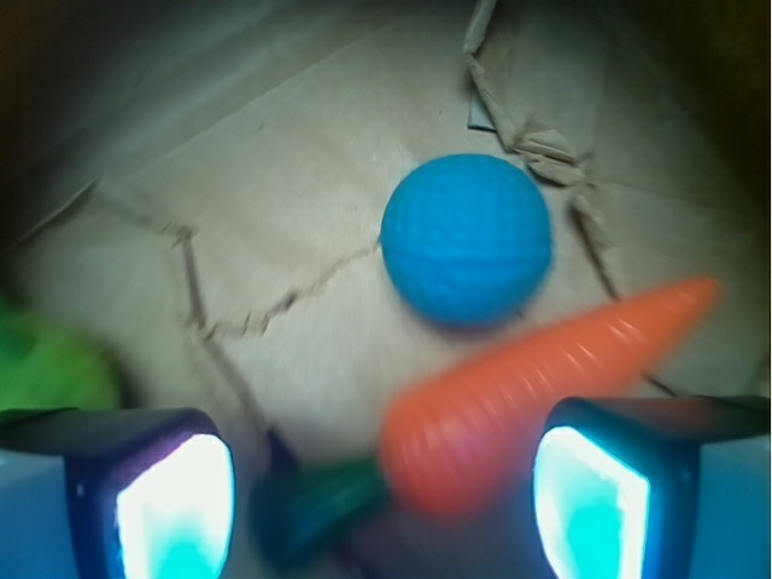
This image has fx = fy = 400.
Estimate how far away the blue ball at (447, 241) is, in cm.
9.4
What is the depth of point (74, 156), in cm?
12.2
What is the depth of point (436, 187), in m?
0.091
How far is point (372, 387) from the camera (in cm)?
10.9
